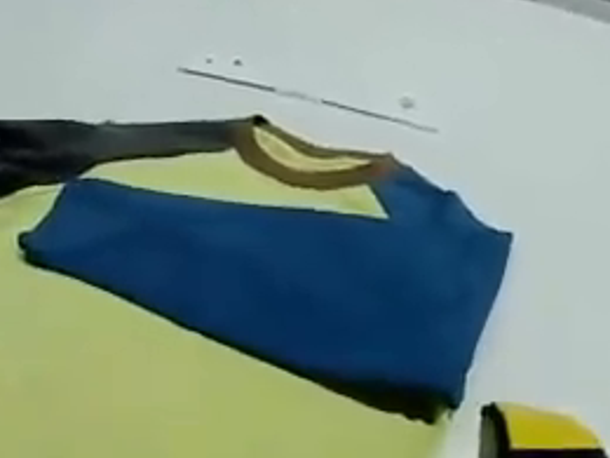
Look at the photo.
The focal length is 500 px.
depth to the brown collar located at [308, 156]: 39.6 cm
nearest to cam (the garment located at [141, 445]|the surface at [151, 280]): The garment located at [141, 445]
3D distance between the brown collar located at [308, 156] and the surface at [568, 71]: 43.2 cm
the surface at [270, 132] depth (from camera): 41.7 cm
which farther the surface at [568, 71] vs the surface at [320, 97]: The surface at [568, 71]
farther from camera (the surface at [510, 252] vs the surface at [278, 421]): The surface at [510, 252]
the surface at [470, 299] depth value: 28.1 cm
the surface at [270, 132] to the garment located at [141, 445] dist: 28.2 cm
